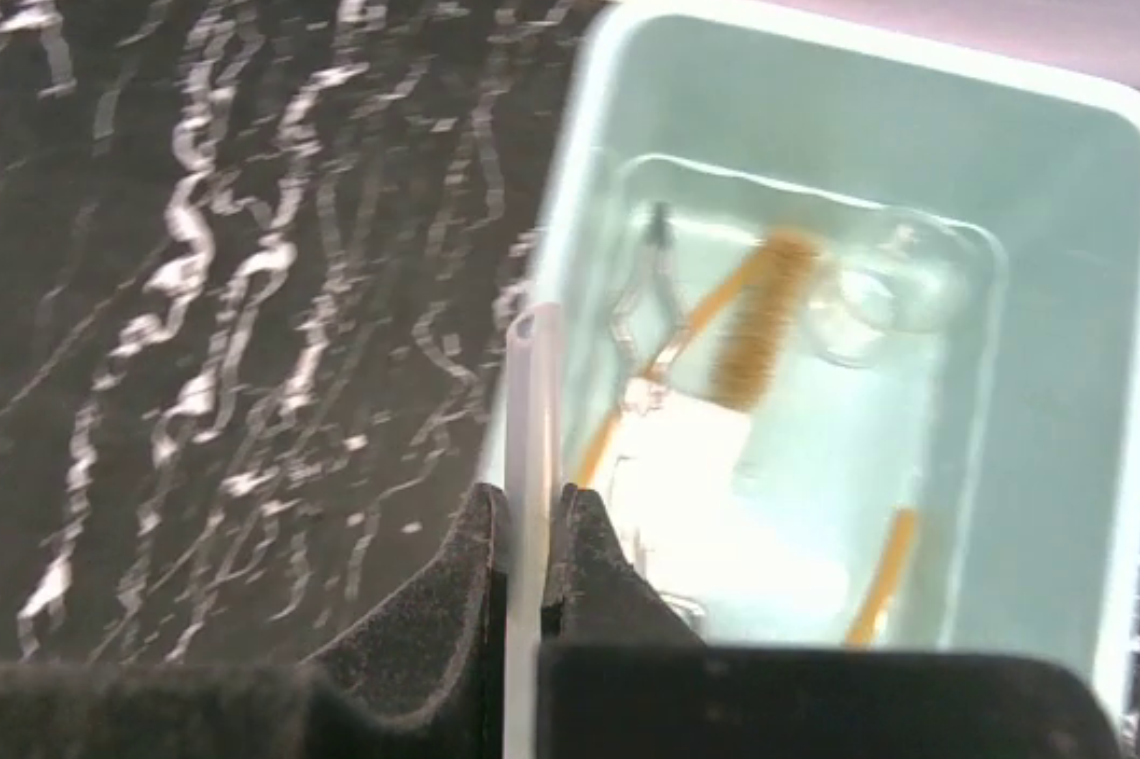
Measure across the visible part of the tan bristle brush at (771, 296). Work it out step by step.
Physical size ≈ 9.2 cm
Opposite edges: (728, 408), (797, 231)
Size in the image = √((797 − 728)² + (408 − 231)²) = 190 px
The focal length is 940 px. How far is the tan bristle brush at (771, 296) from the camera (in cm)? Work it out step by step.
Depth = focal length × physical size ÷ size in the image = 940 × 9.2 ÷ 190 = 45.5 cm
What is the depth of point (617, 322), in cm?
45.1
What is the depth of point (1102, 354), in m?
0.334
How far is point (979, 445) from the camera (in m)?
0.416
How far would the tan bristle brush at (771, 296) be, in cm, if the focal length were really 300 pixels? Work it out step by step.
Depth = focal length × physical size ÷ size in the image = 300 × 9.2 ÷ 190 = 14.5 cm
